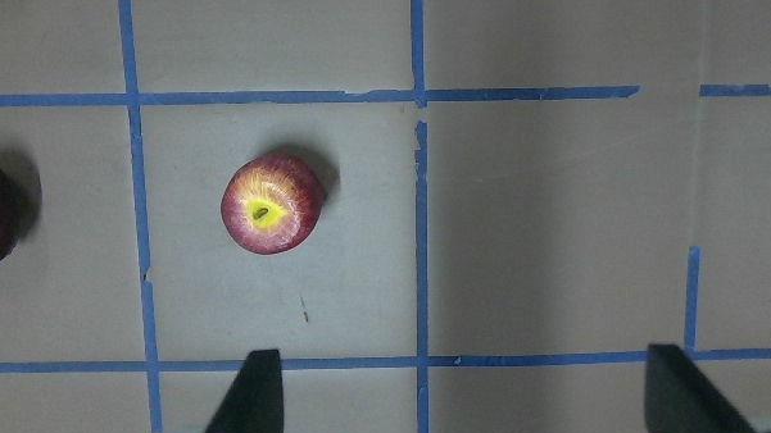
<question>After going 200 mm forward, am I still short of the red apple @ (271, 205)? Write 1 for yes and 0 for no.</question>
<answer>1</answer>
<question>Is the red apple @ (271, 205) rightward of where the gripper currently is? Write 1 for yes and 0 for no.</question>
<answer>0</answer>
